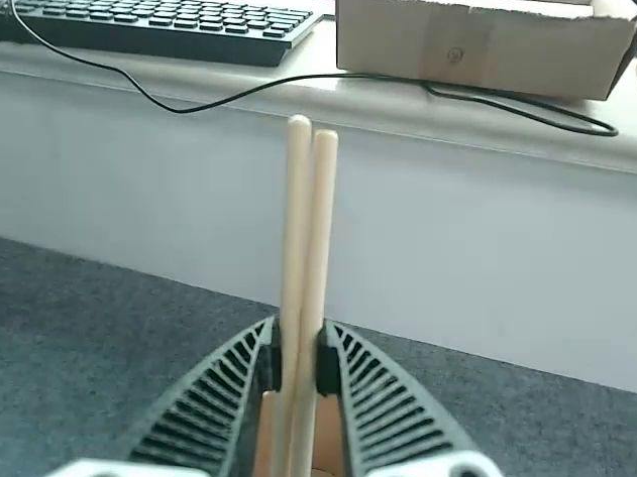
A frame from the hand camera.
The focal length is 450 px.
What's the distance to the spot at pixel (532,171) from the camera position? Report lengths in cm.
33.7 cm.
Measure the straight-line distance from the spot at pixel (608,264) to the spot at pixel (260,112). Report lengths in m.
0.306 m.
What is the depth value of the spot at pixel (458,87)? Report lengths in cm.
31.8 cm.
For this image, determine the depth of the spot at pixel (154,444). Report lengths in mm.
83 mm.
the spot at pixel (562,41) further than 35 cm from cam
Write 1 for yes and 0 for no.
0
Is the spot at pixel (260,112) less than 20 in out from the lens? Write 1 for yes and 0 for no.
1
